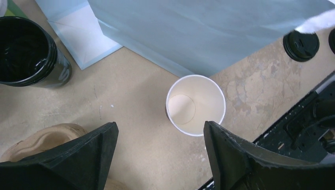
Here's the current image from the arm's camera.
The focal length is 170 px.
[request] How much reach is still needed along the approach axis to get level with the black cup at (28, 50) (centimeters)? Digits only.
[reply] 15.4
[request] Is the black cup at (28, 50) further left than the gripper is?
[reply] yes
